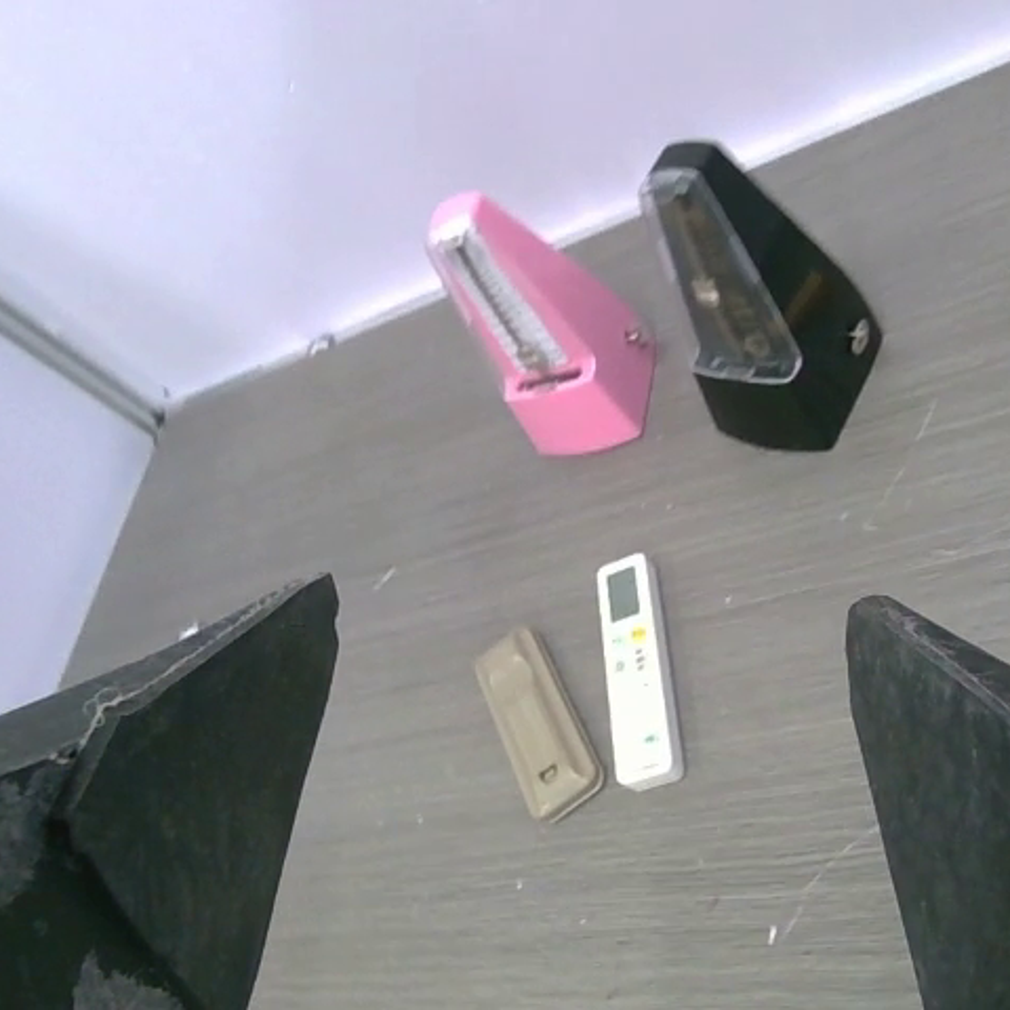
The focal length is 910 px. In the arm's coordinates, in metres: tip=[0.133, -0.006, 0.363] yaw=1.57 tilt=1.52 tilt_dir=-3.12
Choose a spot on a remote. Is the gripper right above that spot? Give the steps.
Remote: pixel (634, 636)
Spot straight below the gripper: (1007, 961)
Error right in the picture ≈ -0.169 m
Error up in the picture ≈ 0.196 m
Picture right, in the arm's axes = (cos(yaw), sin(yaw)) = (cos(1.57), sin(1.57)) = (0.001, 1.000)
Picture up, in the arm's axes = (-sin(yaw), cos(yaw)) = (-1.000, 0.001)
Move = error right × picture right + error up × picture up = -0.169 × (0.001, 1.000) + 0.196 × (-1.000, 0.001) = (-0.196, -0.169) m
New position = tip + move = (0.133, -0.006) + (-0.196, -0.169) = (-0.063, -0.175) m
Distance to move = √((-0.196)² + (-0.169)²) = 0.259 m
Lined up (within 0.02 m)? 0.259 ≥ 0.02, so no
